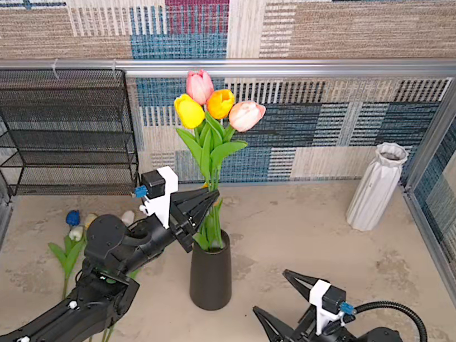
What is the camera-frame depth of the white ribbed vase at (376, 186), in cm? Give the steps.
True size ≈ 23.6 cm
Edges: (358, 229), (393, 143)
Size in pixels = √((393 - 358)² + (229 - 143)²) = 93 px
Focal length ≈ 420 px
Distance = focal length × true size / size in pixels = 420 × 23.6 / 93 = 106.6 cm
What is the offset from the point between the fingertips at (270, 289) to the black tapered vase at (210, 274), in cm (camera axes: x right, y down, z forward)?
-10.0, -0.9, 15.9
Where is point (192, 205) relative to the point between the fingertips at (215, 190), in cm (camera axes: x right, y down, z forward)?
-3.8, 2.7, -3.7
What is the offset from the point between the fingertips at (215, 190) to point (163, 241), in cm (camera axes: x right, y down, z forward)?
-8.5, 8.4, -3.0
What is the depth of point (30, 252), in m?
1.076
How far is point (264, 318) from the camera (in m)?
0.729
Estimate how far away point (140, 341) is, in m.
0.941
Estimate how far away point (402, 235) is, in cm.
113.6
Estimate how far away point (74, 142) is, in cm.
115.8
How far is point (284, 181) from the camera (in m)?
1.290
